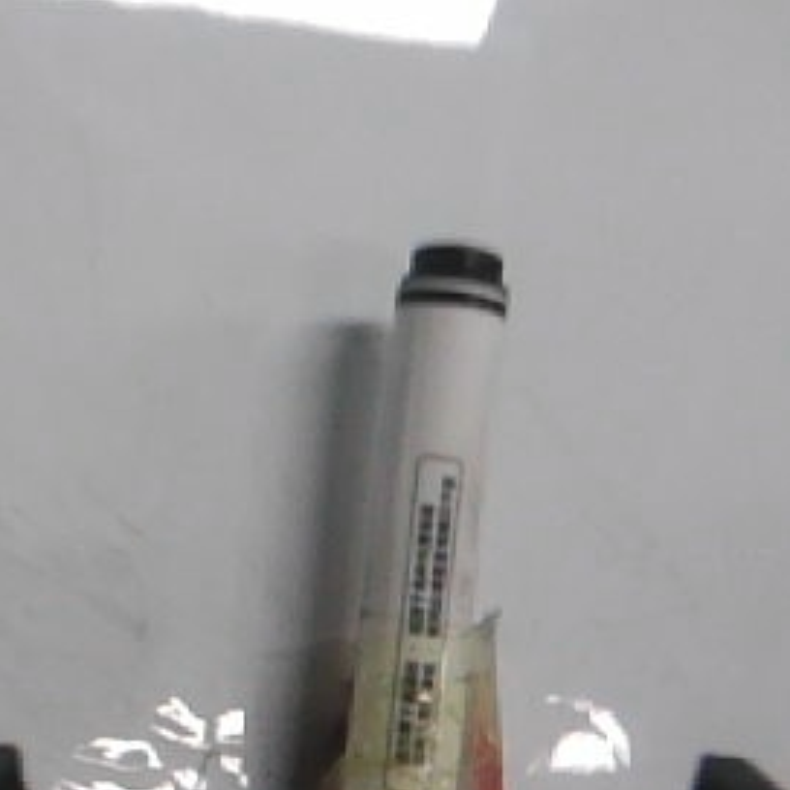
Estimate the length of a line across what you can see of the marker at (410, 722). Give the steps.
Real span: about 1.5 cm
Edge pixels: (349, 716), (462, 728)
Span in pixels = sqrt((462 - 349)^2 + (728 - 716)^2) = 114 px
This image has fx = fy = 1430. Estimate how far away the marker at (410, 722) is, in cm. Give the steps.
Depth = focal length * real span / span in pixels = 1430 * 1.5 / 114 = 18.8 cm
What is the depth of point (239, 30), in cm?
19.4
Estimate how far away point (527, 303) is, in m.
0.21
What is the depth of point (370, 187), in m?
0.20
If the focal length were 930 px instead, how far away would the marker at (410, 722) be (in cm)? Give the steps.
Depth = focal length * real span / span in pixels = 930 * 1.5 / 114 = 12.2 cm
